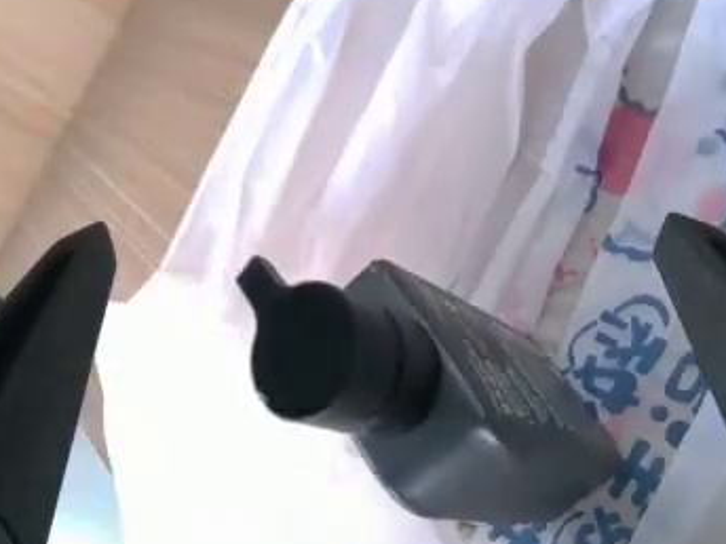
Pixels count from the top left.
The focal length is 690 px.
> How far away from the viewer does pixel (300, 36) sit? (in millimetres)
250
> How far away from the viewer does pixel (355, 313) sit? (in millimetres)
150
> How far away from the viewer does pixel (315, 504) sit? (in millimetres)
219
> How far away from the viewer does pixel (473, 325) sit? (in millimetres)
195
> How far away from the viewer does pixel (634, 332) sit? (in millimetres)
239
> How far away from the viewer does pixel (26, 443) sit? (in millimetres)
88
